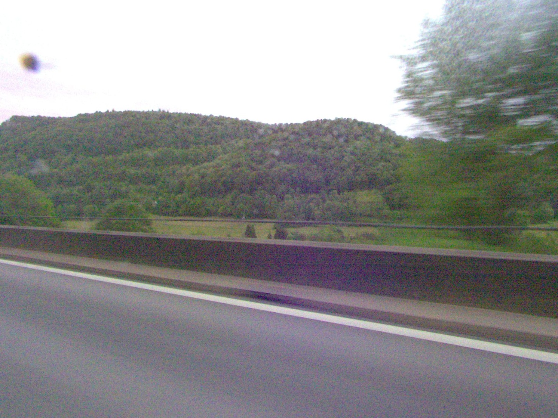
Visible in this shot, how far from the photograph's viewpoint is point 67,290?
7315mm

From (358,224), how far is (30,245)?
12.0 metres

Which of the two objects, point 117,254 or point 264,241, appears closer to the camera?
point 264,241

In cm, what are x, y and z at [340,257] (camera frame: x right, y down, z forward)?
(104, 79, 614)

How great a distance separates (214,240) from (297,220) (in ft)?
6.74

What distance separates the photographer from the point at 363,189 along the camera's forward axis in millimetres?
15780

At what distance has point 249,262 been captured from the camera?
24.0 feet

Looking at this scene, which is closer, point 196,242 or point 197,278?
point 197,278

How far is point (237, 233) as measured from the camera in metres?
7.73

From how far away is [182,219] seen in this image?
8.72 metres

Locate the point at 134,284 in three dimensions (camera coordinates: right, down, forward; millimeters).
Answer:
(-2951, 1485, 7778)

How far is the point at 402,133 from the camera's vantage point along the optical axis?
26334mm

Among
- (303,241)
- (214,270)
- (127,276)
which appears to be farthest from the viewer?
(127,276)

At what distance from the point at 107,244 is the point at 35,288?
9.31 feet

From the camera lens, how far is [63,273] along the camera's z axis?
912 cm

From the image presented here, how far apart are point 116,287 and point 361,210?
981 cm

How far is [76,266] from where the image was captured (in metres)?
9.84

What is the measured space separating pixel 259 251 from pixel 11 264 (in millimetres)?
7623

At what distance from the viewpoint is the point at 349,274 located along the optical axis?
6.00m

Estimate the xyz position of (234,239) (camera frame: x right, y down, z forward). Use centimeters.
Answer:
(-90, 60, 769)

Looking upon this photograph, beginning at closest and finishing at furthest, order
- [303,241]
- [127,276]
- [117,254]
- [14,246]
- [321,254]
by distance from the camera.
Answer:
[321,254] < [303,241] < [127,276] < [117,254] < [14,246]

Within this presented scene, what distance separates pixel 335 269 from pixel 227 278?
2329 mm

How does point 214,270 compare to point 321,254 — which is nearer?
point 321,254
